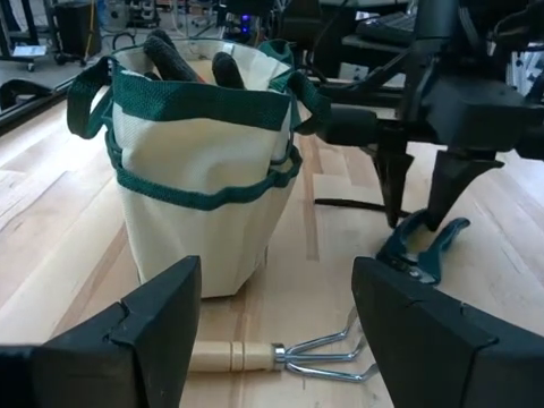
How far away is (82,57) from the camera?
3.537 metres

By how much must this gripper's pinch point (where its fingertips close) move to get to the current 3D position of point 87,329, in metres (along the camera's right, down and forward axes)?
(-0.034, 0.002, -0.048)

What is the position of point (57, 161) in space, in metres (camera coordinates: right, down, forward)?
(-0.249, -0.049, 0.406)

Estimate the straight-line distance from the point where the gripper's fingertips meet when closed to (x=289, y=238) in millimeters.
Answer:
224

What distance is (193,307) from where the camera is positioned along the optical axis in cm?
9.3

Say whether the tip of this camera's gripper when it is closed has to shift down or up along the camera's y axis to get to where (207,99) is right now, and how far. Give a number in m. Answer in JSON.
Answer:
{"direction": "up", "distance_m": 0.071}

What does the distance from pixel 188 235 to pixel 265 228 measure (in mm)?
53

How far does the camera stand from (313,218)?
36.2 centimetres

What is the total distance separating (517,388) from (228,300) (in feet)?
0.740

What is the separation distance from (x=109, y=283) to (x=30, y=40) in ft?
13.890

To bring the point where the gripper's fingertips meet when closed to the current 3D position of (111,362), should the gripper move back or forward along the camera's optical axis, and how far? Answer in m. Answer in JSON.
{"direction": "back", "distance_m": 0.060}

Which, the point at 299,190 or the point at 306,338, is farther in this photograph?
the point at 299,190

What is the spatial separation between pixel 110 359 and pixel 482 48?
0.952ft

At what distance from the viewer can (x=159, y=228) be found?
8.45 inches

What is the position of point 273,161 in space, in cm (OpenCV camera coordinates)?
(0.1, -2.4, 21.3)

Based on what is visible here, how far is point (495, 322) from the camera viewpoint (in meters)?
0.070

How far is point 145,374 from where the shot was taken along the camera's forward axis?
6.2cm

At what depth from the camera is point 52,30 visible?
3.383m

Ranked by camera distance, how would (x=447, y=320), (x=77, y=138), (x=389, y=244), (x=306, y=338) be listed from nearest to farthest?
(x=447, y=320), (x=306, y=338), (x=389, y=244), (x=77, y=138)

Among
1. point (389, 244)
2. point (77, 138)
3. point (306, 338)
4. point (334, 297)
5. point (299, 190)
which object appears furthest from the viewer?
point (77, 138)

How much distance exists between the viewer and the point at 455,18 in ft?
0.842

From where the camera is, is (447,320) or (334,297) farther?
(334,297)

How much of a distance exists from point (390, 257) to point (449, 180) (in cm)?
7.7

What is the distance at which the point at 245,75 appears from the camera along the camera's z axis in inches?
10.36

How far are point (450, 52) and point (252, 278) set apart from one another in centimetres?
21.5

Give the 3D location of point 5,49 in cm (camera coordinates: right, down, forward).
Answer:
(-257.5, -149.5, 333.9)

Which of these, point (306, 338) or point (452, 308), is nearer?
point (452, 308)
